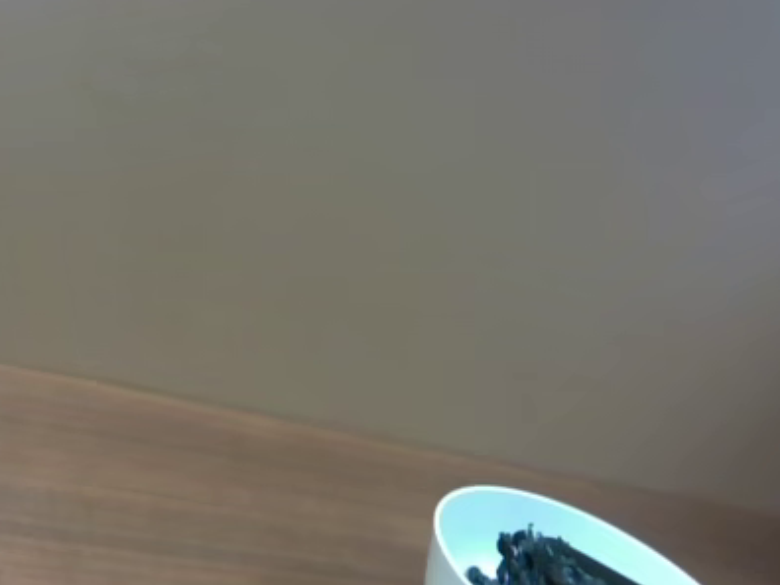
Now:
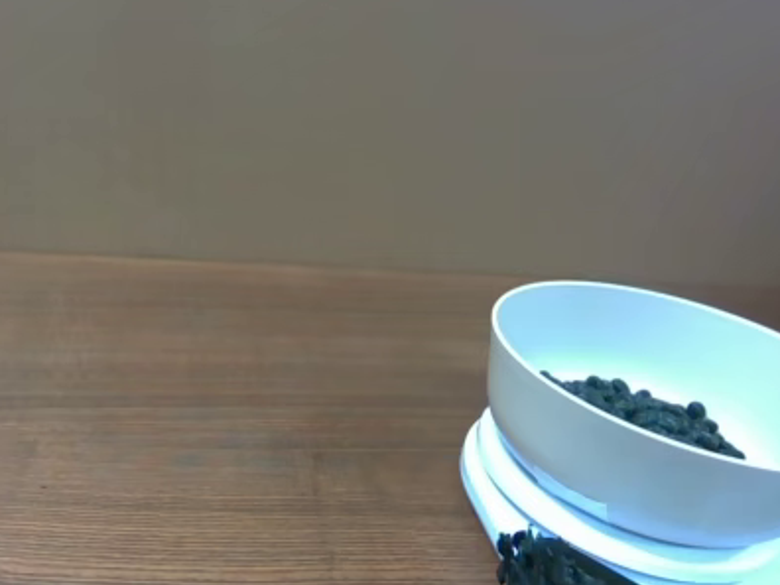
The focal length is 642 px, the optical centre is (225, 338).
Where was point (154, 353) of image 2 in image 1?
[121, 491]
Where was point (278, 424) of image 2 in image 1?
[230, 582]
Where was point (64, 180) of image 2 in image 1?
[61, 306]
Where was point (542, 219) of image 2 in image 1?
[488, 408]
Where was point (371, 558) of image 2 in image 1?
out of view
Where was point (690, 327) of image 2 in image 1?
[604, 547]
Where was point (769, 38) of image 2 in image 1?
[683, 289]
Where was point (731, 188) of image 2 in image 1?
[651, 406]
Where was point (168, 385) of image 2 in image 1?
[131, 526]
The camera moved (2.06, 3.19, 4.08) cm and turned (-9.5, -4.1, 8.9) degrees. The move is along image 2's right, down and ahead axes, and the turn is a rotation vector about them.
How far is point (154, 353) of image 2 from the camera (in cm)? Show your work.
In image 1: (121, 491)
Lens distortion: small
With the camera's turn undone = (121, 491) rotated by (9.5, 4.1, -8.9) degrees = (186, 392)
Disparity in y = 392 - 353 = 39 px
Pixels from centre = 392 - 338 = 54 px
Depth = (focal length * move down - pixels from centre * move ahead) / disparity = (642 * 3.19 - 54 * 4.08) / 39 = (2047.98 - 220.32) / 39 = 1827.66 / 39 = 46.9 cm
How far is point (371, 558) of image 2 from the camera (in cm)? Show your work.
In image 1: out of view, so can't triangulate
Depth by eye ≈ 31.3 cm
